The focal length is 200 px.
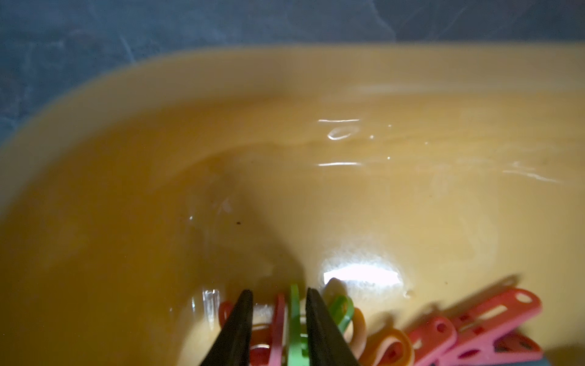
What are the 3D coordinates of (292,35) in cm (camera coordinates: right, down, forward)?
(0.4, -5.8, 8.6)

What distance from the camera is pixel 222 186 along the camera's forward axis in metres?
0.091

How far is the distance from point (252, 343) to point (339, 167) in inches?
2.75

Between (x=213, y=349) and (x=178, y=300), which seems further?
(x=178, y=300)

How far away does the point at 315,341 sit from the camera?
0.078 metres

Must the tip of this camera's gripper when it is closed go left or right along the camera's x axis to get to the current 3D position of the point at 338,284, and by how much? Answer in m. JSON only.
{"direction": "right", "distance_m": 0.027}

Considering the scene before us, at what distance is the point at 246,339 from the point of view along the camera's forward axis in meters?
0.065

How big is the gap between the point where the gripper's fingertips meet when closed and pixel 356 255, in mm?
40

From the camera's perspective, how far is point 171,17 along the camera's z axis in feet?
0.272

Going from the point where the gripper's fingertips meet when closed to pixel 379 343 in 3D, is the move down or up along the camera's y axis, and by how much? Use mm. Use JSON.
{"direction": "down", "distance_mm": 24}

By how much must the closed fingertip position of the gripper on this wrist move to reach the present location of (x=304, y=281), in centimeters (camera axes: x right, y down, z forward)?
(1.0, -0.6, 0.4)

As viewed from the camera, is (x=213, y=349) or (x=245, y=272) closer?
(x=213, y=349)

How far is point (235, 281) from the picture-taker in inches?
3.84

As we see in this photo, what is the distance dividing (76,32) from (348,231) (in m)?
0.139

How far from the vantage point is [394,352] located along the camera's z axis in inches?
3.96

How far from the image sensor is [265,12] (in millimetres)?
84

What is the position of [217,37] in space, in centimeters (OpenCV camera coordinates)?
(-2.7, -5.7, 8.5)

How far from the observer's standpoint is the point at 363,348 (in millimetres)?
100

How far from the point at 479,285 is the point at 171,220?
15.7 cm

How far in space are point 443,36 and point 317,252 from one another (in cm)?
10.5

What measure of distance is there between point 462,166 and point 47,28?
18.5cm

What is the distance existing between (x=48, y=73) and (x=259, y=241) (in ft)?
0.360

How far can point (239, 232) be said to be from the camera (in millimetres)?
94

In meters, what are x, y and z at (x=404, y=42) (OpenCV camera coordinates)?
(0.053, -0.057, 0.088)
